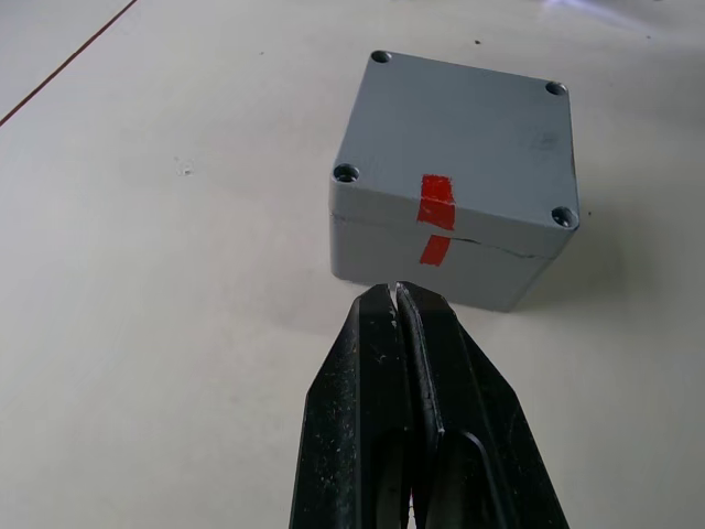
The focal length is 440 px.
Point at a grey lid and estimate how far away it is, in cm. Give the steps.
Location: (488, 129)
Edges: (347, 130), (574, 175)
Size in pixels = √((574 − 347)² + (175 − 130)²) = 231 px
True size ≈ 7.5 cm
Depth = focal length × true size / size in pixels = 440 × 7.5 / 231 = 14.3 cm
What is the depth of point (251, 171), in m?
0.204
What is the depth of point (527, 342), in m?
0.162
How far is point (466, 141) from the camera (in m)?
0.145
